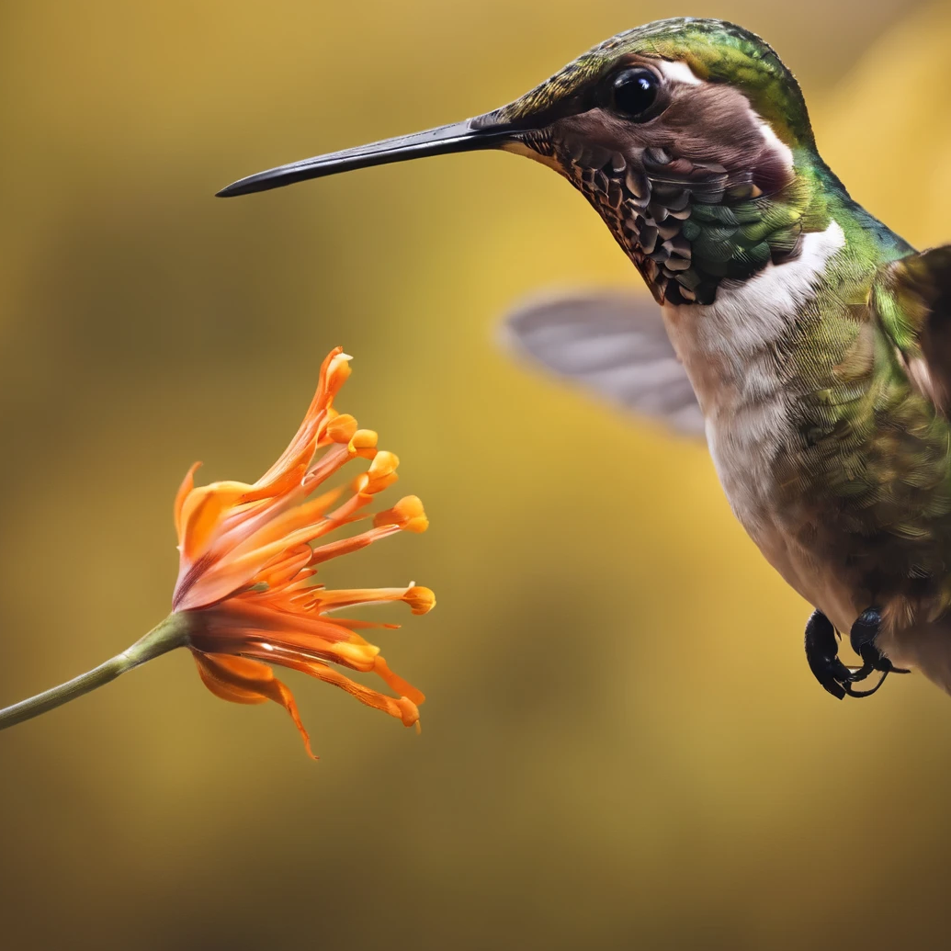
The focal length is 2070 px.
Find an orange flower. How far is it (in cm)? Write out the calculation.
Position in the image: (281, 563)
Opposite edges: (306, 752), (334, 349)
Size in pixels = √((334 - 306)² + (752 - 349)²) = 404 px
Physical size ≈ 2.5 cm
Depth = focal length · physical size / size in pixels = 2070 · 2.5 / 404 = 12.8 cm
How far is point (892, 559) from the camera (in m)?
0.137
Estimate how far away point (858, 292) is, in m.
0.135
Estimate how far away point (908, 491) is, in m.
0.136
